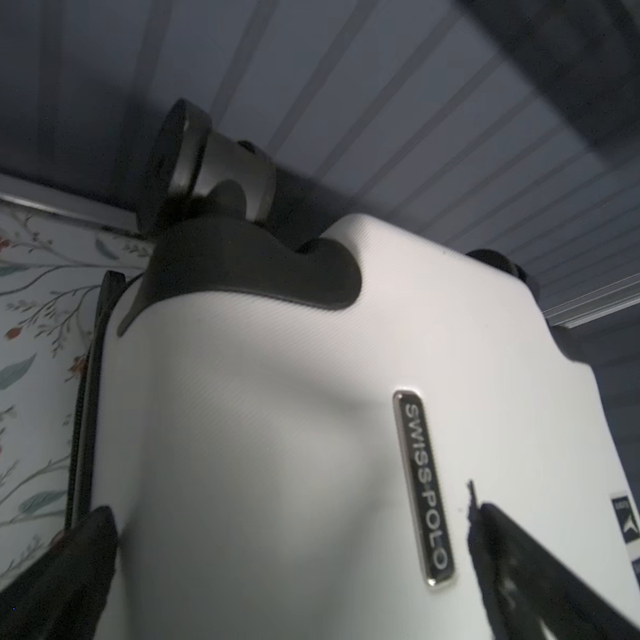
TCP advance needed to reach the wheel = 108 mm
axial distance tip to the metal badge = 30 mm
jaw alignment to the wheel = Left by 45 mm and up by 76 mm
the metal badge offset left or right of the gripper = Right by 49 mm
